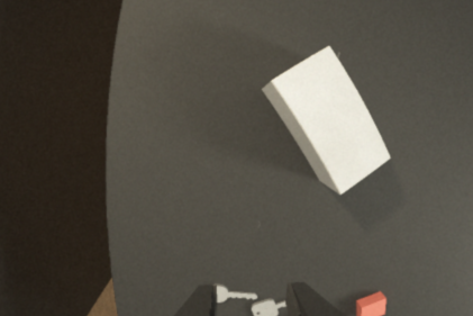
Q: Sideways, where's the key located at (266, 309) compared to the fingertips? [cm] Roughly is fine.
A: Should be 3 cm right.
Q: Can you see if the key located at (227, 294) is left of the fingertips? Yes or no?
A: yes
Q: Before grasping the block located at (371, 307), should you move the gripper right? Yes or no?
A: yes
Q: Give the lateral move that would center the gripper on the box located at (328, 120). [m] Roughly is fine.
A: Best guess: 0.05 m right.
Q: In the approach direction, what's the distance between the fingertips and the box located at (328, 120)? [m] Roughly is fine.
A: Something like 0.06 m.
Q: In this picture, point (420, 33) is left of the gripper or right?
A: I'm going with right.
